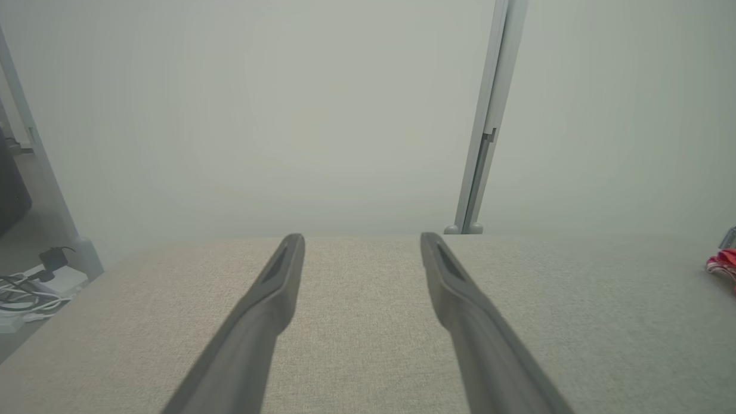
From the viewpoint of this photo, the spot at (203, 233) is 0.74 m away.
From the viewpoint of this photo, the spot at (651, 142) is 0.77 m away.
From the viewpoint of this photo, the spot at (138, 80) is 0.59 m away.
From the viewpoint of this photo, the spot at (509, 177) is 0.79 m away.
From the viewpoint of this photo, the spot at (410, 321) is 0.30 m away.
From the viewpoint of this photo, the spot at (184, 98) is 0.62 m away.
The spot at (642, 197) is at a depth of 0.83 m.
